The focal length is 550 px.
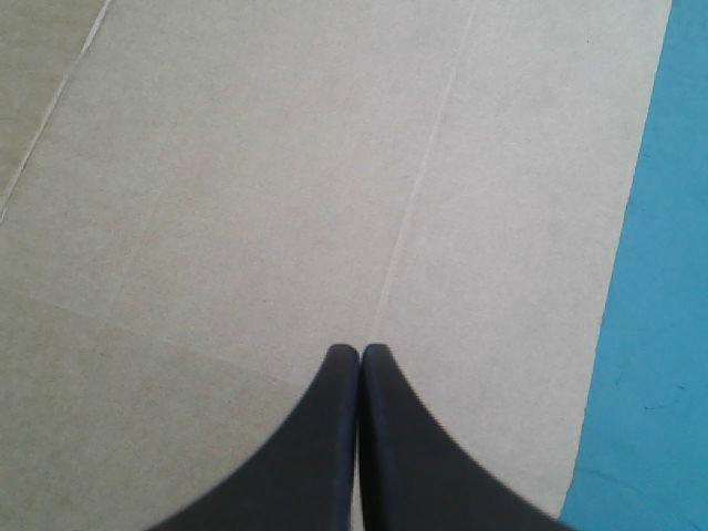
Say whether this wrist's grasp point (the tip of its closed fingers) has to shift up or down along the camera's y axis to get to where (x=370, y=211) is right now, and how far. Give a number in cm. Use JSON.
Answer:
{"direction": "up", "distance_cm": 4.6}

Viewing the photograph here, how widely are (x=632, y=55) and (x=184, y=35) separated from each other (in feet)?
0.77

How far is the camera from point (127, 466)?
239mm

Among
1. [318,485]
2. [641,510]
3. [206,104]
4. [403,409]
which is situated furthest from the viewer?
[206,104]

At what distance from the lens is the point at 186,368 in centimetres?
24.9

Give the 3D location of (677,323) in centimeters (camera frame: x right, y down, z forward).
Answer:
(15.0, 3.9, 25.5)

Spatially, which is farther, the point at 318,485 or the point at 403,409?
the point at 403,409

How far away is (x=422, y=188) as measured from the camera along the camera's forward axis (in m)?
0.27

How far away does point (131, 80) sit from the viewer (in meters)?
0.28

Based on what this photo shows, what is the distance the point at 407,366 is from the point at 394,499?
18.7cm

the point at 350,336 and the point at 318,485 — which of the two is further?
the point at 350,336

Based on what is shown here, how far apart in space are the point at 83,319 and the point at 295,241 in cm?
10.3

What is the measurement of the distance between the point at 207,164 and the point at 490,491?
0.763 feet

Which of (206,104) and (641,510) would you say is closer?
(641,510)

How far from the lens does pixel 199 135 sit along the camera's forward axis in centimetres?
27.5

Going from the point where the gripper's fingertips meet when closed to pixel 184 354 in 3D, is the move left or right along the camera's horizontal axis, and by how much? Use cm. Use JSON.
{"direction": "left", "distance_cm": 7.8}

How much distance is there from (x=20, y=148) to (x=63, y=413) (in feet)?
0.43

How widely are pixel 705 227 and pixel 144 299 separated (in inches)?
10.59

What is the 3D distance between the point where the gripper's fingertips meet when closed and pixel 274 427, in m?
0.14

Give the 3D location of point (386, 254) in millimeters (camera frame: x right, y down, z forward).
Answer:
(16, 7, 262)

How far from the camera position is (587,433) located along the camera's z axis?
24.5 cm

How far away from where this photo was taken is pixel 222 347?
0.25m

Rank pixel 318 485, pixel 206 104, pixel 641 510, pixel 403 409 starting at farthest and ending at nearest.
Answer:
pixel 206 104 → pixel 641 510 → pixel 403 409 → pixel 318 485

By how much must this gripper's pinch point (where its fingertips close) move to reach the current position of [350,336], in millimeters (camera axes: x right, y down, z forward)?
(-2, 13, 130)

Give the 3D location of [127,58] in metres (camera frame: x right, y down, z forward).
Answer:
(-0.116, -0.094, 0.285)

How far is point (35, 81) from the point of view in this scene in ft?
0.92

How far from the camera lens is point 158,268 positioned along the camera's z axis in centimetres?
25.9
